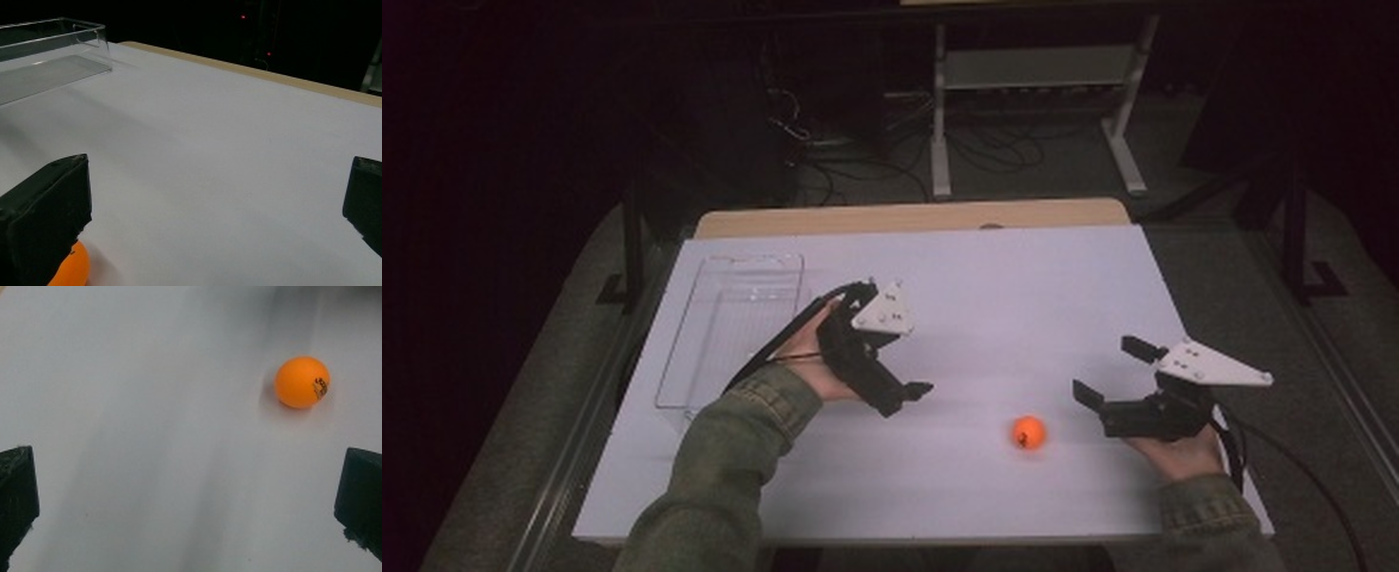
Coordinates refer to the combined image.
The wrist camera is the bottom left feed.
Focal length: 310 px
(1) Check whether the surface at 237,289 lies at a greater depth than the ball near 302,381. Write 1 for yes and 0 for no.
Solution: 1
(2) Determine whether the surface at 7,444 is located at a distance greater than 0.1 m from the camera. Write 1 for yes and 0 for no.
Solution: 1
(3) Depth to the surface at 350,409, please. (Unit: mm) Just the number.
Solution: 262
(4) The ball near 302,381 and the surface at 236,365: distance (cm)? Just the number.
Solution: 7.4
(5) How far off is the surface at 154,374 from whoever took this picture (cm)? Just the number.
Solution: 30.0
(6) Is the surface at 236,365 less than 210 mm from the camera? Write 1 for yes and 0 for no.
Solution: 0
